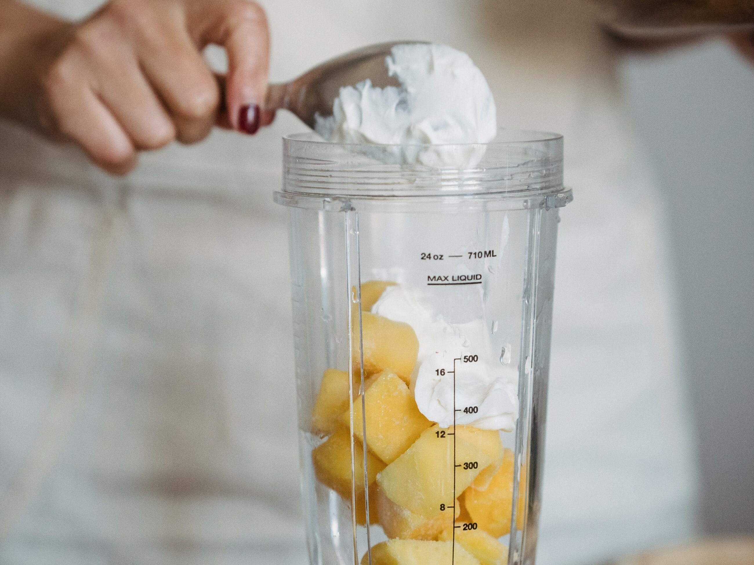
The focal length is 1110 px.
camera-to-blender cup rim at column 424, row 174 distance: 13.7in.
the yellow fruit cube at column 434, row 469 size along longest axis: 1.6in.
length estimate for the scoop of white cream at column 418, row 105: 2.3in.
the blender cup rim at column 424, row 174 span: 3.5in.
